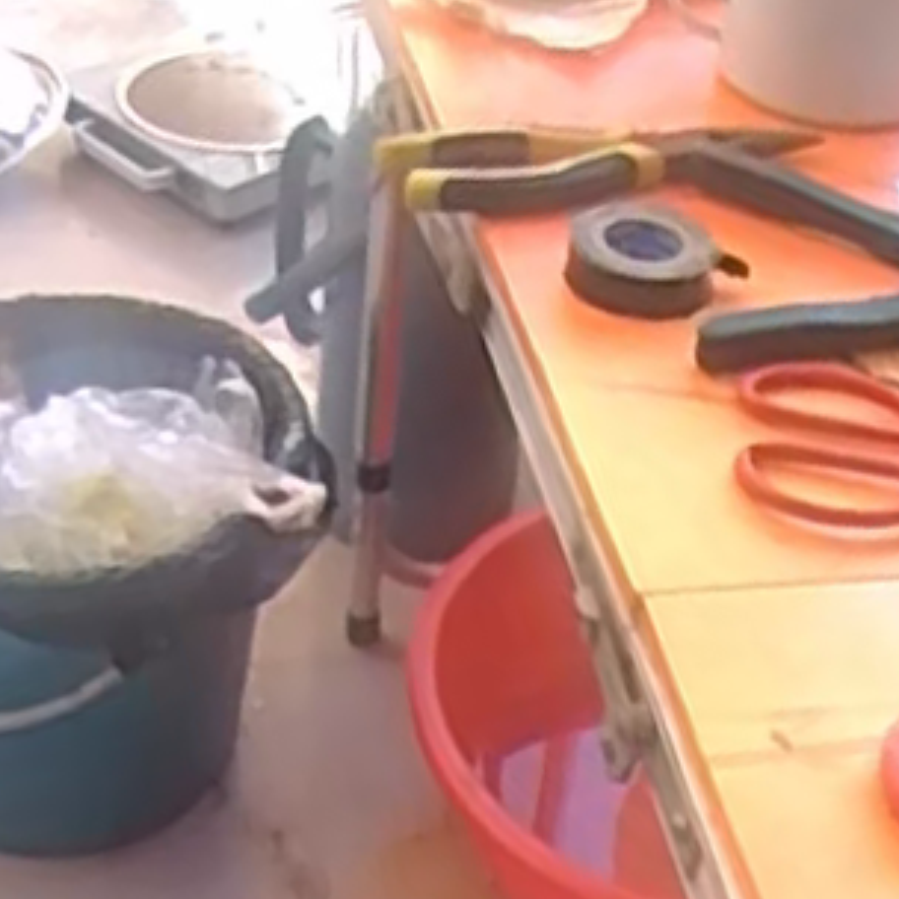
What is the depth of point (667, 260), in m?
0.65
